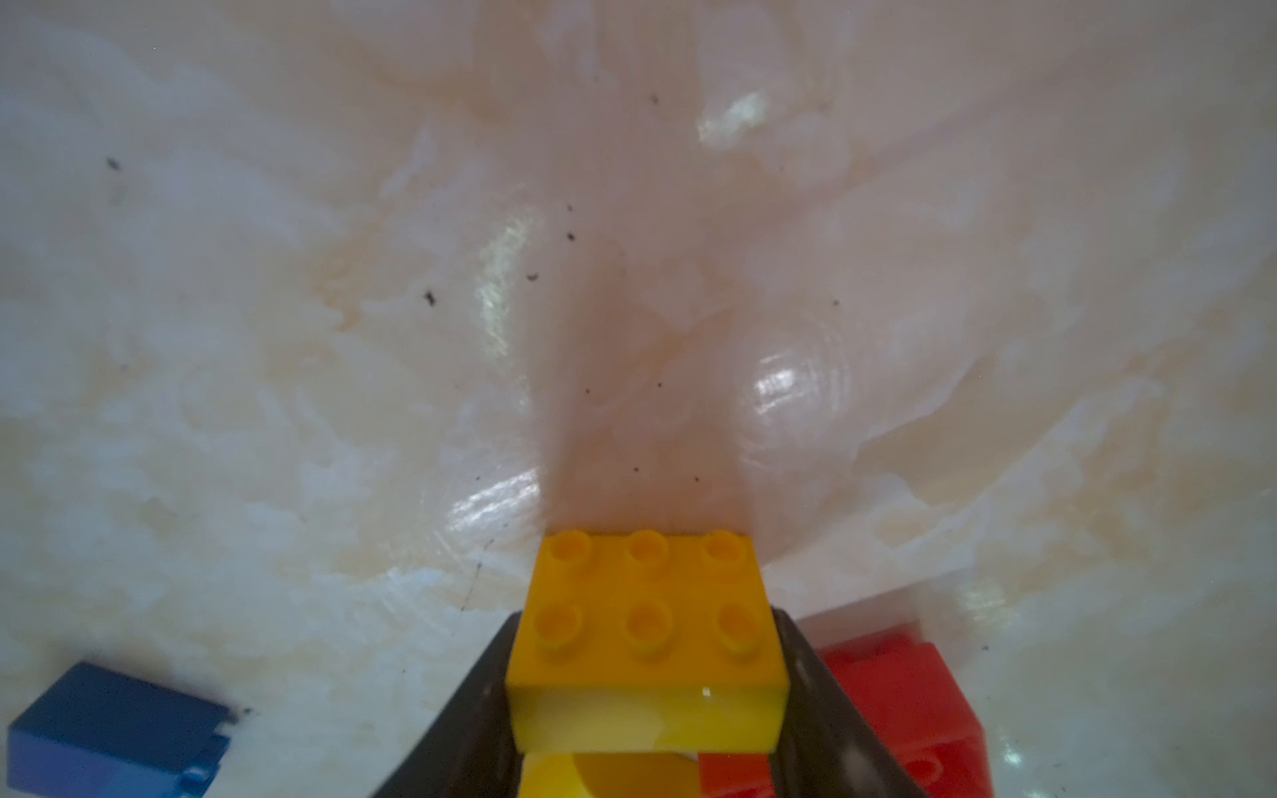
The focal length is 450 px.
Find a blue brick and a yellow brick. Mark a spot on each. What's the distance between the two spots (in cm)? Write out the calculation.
Blue brick: pixel (113, 735), depth: about 11.6 cm
Yellow brick: pixel (645, 660), depth: about 7.5 cm
Offset in the image plane: about 14.4 cm
Depth offset = 11.6 - 7.5 = 4.1 cm
Distance = sqrt(offset in the image plane^2 + depth offset^2) = sqrt(14.4^2 + 4.1^2) = 15.0 cm
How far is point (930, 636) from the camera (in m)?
0.119
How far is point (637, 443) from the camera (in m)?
0.092
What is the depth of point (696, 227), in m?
0.074
